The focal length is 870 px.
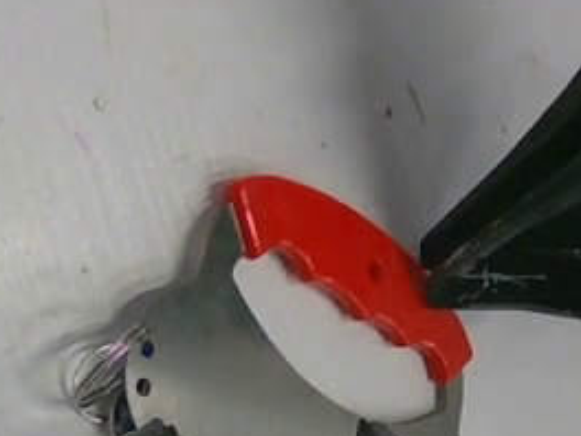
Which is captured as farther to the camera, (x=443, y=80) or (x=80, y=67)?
(x=443, y=80)

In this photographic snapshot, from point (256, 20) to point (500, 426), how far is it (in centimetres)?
16.8

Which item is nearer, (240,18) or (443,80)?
(240,18)

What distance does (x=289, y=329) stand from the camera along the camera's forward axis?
23.4 centimetres

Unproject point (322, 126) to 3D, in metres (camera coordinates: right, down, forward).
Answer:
(0.009, -0.026, 0.255)

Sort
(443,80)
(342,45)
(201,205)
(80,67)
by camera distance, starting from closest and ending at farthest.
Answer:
1. (80,67)
2. (201,205)
3. (342,45)
4. (443,80)

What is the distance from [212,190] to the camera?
0.220 meters

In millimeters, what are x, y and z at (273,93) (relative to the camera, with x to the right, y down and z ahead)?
(-5, -33, 241)

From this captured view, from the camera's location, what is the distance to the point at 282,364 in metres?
0.228

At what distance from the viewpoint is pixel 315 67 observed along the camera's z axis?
0.256 metres

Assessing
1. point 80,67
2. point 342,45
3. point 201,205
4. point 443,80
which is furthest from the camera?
point 443,80

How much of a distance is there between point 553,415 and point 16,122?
0.246 m

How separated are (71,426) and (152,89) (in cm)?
8.2

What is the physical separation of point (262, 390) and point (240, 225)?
4.3cm

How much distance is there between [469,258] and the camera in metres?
0.255

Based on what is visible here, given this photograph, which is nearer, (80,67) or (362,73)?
(80,67)

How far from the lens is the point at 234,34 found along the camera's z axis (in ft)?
0.766

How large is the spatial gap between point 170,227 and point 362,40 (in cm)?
10.0

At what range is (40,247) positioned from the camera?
0.182 meters

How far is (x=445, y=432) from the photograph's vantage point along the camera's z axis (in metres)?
0.279

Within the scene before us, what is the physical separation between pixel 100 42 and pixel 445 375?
0.152m

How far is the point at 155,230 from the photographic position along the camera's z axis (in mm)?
205

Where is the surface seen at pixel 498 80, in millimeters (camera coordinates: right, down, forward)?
(78, -51, 335)
